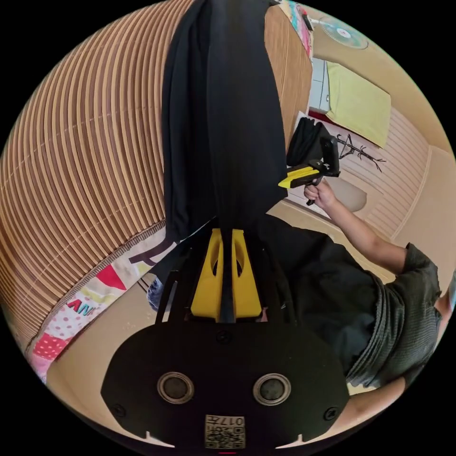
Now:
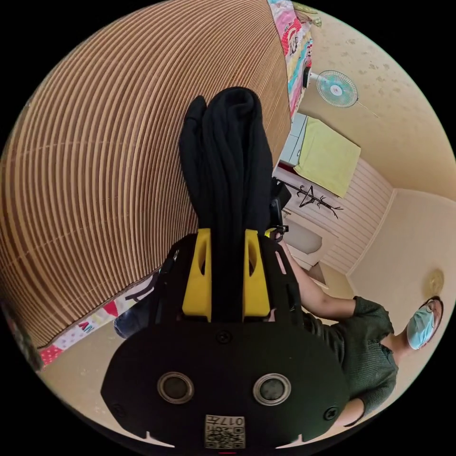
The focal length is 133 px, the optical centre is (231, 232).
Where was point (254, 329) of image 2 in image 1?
on the gripper
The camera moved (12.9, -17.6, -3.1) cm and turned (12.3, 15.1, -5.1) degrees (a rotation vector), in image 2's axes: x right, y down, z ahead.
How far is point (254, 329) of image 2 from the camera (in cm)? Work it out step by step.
In image 1: it moves with the camera, so can't triangulate
Estimated depth: about 4.8 cm
